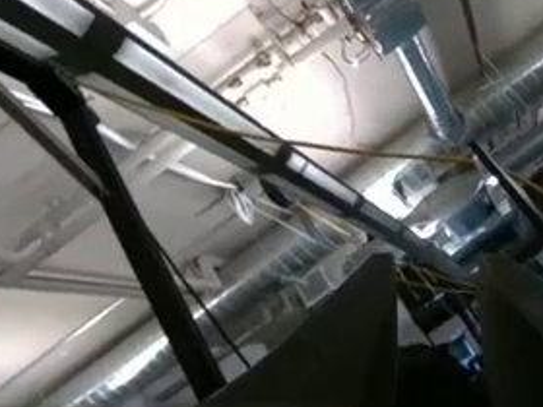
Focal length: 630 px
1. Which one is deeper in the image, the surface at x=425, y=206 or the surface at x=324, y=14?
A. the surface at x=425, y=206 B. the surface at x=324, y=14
A
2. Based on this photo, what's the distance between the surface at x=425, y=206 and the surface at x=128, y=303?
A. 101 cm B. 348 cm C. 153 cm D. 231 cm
D
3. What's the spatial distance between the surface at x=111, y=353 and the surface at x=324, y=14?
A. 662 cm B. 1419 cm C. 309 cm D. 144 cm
C
